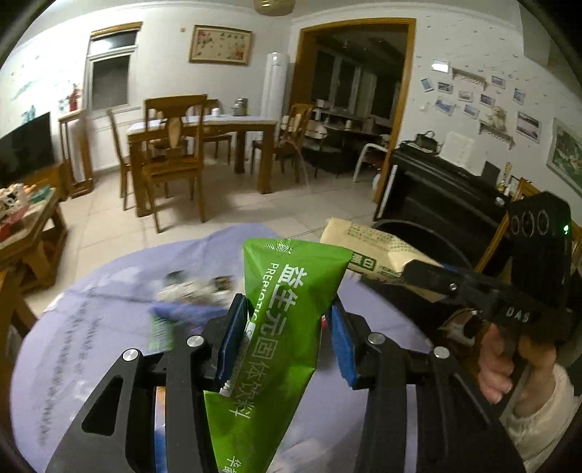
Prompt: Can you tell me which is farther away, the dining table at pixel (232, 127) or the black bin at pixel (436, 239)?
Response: dining table

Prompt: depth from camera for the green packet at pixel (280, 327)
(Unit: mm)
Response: 80

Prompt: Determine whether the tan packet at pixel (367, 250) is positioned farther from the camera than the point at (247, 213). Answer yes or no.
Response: no

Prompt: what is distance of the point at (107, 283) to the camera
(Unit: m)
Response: 0.230

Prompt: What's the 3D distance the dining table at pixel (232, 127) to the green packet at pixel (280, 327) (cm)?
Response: 195.9

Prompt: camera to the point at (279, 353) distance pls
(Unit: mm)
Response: 79

